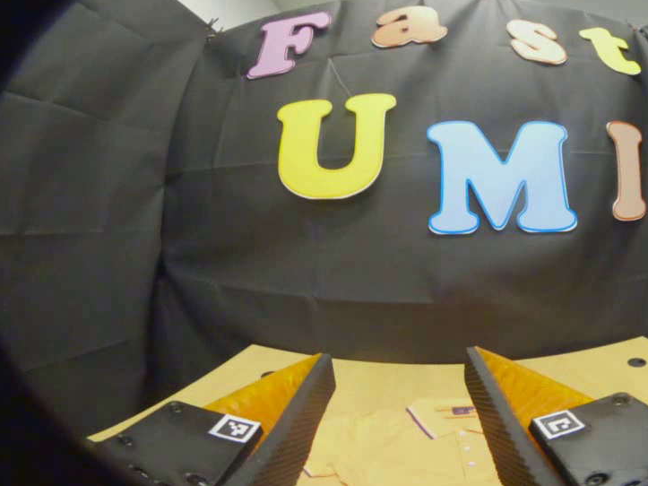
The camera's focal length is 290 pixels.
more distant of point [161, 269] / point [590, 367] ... point [161, 269]
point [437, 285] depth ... 64.0 centimetres
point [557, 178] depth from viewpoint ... 52.4 centimetres
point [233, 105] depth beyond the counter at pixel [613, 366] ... 59.8 centimetres
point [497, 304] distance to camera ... 59.0 centimetres
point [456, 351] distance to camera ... 62.8 centimetres
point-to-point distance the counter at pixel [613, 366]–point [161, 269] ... 147.1 centimetres
